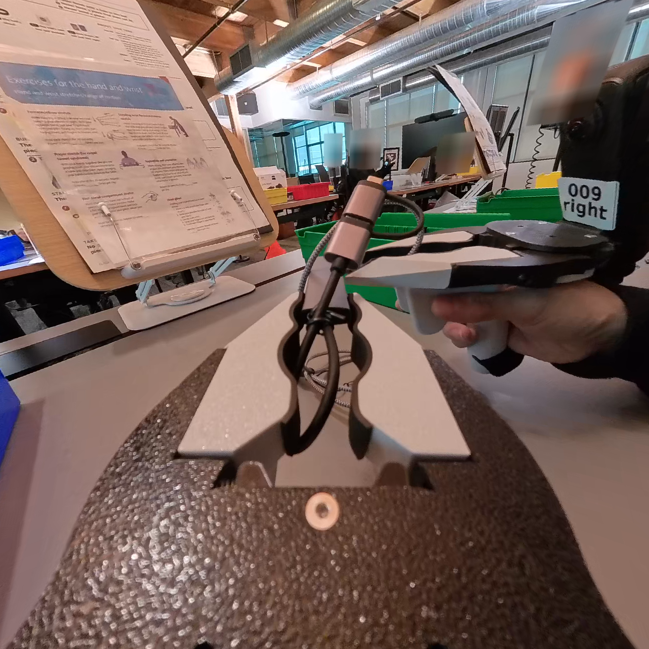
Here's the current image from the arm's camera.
**Question:** Checking: how far is the spot at pixel (38, 327) from my camera right now? Answer in centimetres. Answer in a sentence.
**Answer:** The z-distance from the camera to the spot at pixel (38, 327) is 224.9 centimetres.

**Question:** Which one's further back, the spot at pixel (531, 529) or the spot at pixel (247, 31)? Answer in a sentence.
**Answer:** From the camera's viewpoint, the farther of the spot at pixel (531, 529) and the spot at pixel (247, 31) is the spot at pixel (247, 31).

**Question:** What's the z-distance of the spot at pixel (92, 96) from the camera? Answer in centimetres. Answer in a sentence.
**Answer:** The spot at pixel (92, 96) lies at roughly 37.4 centimetres from the camera.

**Question:** I'm wondering how far the spot at pixel (357, 471) is from the spot at pixel (385, 438). Answer in centimetres. Answer in a sentence.
**Answer:** distance from the spot at pixel (385, 438) to the spot at pixel (357, 471) is roughly 14.1 centimetres

**Question:** In terms of depth, which comes first from the camera: the spot at pixel (357, 471) or the spot at pixel (8, 72)? Answer in a sentence.
**Answer:** For the spot at pixel (357, 471) versus the spot at pixel (8, 72), closer to the camera is the spot at pixel (357, 471).

